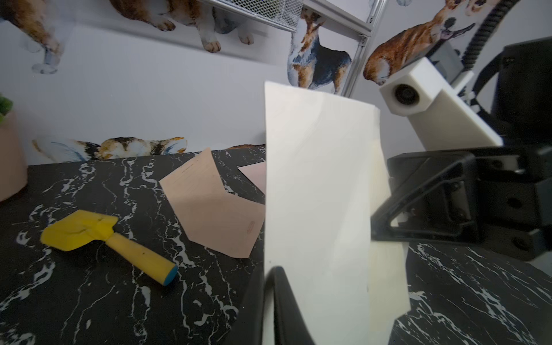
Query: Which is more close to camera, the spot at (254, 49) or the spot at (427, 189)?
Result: The spot at (427, 189)
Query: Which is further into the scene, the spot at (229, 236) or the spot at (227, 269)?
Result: The spot at (229, 236)
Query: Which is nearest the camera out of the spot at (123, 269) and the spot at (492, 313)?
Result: The spot at (123, 269)
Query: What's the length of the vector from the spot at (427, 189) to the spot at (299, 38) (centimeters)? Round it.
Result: 60 centimetres
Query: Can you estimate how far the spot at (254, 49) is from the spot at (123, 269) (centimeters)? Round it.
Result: 54 centimetres
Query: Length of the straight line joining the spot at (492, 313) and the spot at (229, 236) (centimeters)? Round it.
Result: 46 centimetres
